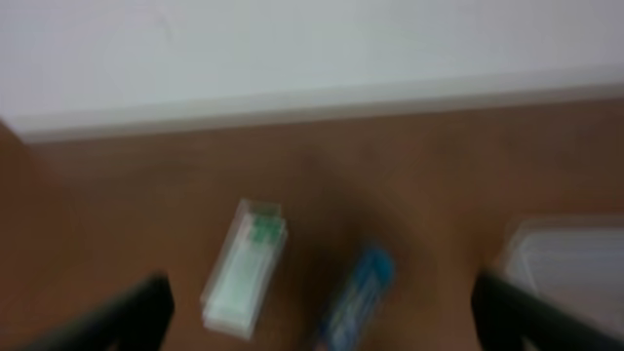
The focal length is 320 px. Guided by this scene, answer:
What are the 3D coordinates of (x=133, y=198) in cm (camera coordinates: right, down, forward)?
(-25.1, 3.1, 43.5)

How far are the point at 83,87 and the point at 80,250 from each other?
0.875 ft

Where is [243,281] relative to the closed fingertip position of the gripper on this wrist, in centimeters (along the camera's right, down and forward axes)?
(-7.2, 7.4, 22.9)

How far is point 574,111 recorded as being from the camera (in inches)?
17.89

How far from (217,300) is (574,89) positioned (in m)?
0.582

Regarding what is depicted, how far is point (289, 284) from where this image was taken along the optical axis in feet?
1.140

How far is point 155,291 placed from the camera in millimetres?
87

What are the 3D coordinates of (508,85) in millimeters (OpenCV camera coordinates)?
(308, -144, 498)

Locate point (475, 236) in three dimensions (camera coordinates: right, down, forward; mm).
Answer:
(184, 69, 360)

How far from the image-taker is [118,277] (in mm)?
369

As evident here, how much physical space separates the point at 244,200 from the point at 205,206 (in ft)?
0.172

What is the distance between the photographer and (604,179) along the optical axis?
0.387 meters

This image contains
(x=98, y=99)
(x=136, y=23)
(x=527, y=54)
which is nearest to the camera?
(x=136, y=23)

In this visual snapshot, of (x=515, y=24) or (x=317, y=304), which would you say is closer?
(x=317, y=304)

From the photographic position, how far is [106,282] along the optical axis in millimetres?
367

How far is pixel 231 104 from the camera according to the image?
0.530 metres

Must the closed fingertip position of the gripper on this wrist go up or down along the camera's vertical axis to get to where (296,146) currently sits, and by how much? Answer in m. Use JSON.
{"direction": "up", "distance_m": 0.076}

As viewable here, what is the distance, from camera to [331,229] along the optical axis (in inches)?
15.00

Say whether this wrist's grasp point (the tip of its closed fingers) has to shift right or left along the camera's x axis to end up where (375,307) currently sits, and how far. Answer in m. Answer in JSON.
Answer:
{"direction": "right", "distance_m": 0.064}

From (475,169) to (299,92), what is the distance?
28.6 centimetres

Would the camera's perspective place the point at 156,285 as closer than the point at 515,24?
Yes

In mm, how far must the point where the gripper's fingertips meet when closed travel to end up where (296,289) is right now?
264

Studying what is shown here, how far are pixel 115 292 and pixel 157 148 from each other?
218 mm

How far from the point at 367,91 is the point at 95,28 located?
39.7cm

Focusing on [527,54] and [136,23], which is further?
[527,54]

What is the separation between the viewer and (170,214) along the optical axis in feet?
1.357

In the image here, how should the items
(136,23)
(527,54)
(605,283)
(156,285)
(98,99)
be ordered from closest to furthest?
(156,285)
(605,283)
(136,23)
(527,54)
(98,99)
